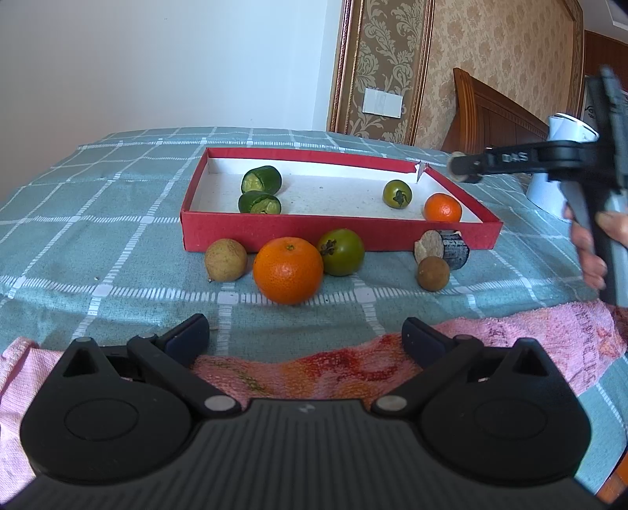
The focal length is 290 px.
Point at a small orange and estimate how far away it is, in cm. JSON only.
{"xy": [442, 208], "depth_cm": 28.4}
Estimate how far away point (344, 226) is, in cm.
21.4
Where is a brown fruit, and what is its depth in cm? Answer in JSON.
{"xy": [433, 274], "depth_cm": 19.7}
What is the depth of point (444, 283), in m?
0.199
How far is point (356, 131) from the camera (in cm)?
93.4
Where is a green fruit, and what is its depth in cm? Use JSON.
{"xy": [397, 193], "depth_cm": 30.8}
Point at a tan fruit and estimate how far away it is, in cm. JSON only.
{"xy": [226, 260], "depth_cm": 17.7}
